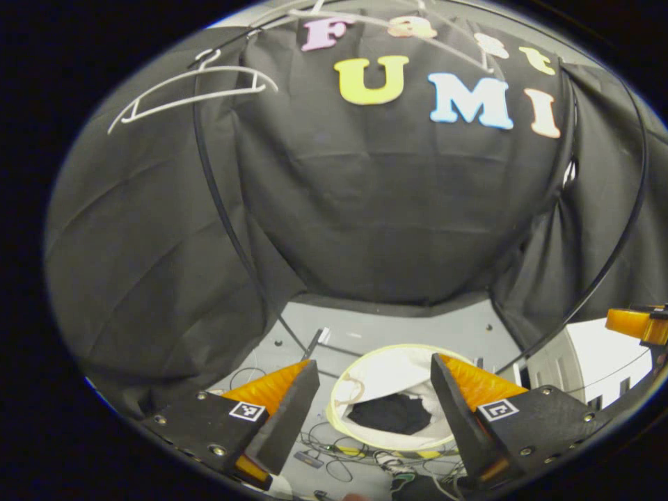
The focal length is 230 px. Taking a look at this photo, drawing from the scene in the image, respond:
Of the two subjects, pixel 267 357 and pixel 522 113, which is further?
pixel 267 357

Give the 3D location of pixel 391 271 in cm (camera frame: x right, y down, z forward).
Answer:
(29.7, 12.2, 112.5)

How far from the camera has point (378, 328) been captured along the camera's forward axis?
111.5 cm

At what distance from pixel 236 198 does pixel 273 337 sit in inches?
33.58

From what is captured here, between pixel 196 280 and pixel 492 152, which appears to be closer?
pixel 492 152

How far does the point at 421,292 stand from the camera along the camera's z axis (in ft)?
3.840

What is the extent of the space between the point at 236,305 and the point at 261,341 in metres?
0.294

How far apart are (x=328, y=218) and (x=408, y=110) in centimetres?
65.6

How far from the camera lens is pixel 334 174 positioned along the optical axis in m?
0.908

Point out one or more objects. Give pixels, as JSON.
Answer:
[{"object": "dark garment", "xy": [391, 412]}, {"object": "round white laundry hamper", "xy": [374, 370]}, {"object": "bare white hanger", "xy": [196, 90]}]

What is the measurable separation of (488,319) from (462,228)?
65.0 cm

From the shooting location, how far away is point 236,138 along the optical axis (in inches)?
35.03

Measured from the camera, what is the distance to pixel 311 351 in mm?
1026

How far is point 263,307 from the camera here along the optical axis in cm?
117.5

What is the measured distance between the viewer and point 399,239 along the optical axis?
0.999 metres

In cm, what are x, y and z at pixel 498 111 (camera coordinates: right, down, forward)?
(58.5, -62.1, 50.7)

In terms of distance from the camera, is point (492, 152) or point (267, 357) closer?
point (492, 152)

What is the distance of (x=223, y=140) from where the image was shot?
843 mm
